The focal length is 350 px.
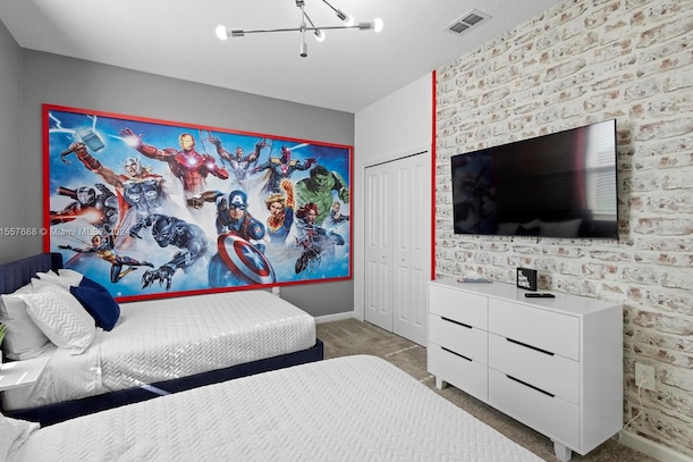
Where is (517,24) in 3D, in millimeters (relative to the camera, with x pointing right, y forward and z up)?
(1278, 2623, 1541)

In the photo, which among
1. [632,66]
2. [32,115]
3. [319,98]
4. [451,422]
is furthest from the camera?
[319,98]

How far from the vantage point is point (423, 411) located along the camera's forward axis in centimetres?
135

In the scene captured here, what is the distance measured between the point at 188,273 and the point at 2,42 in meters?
2.26

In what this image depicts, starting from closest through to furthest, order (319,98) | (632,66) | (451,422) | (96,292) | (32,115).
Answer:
(451,422) < (632,66) < (96,292) < (32,115) < (319,98)

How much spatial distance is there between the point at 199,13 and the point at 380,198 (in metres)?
2.53

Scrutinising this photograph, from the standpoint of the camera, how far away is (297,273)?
4.25 meters

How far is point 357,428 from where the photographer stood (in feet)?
4.06

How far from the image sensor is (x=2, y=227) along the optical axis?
2.56 m

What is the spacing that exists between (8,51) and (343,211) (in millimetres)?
3320

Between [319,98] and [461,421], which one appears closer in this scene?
[461,421]

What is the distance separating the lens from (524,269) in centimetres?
248

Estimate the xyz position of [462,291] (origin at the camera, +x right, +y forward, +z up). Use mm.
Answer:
(822, 2490, -428)

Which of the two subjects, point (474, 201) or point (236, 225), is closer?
point (474, 201)

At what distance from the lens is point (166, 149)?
11.5 ft

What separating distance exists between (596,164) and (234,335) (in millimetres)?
2550

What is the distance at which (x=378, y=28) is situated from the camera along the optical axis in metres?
1.80

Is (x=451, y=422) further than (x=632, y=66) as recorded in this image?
No

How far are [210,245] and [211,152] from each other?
98cm

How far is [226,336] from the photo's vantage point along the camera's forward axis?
2.39m

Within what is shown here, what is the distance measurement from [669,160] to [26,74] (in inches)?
183

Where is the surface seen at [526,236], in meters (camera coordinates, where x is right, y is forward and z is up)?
(1.30, 2.53, -0.04)

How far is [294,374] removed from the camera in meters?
1.68
